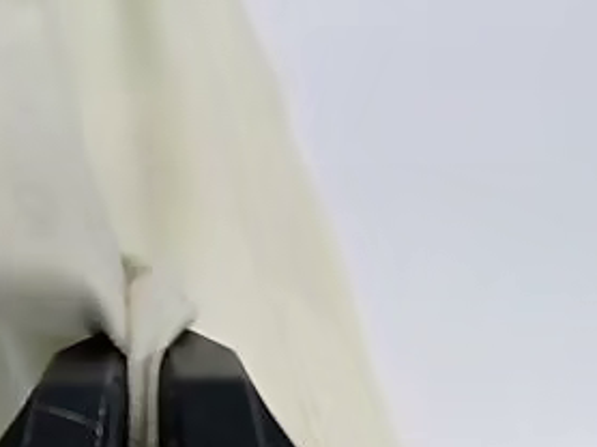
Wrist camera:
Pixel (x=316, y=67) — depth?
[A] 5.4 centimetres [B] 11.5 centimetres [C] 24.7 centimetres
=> [C]
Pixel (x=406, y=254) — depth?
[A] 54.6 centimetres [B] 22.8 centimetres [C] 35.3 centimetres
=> [B]
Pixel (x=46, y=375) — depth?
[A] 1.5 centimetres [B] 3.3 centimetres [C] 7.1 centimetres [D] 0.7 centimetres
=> [C]
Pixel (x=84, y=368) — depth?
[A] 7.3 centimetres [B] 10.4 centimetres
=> [A]
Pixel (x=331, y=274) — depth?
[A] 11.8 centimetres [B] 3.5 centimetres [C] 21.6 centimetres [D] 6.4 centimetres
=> [C]
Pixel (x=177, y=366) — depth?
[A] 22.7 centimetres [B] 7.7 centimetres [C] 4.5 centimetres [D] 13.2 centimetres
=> [B]
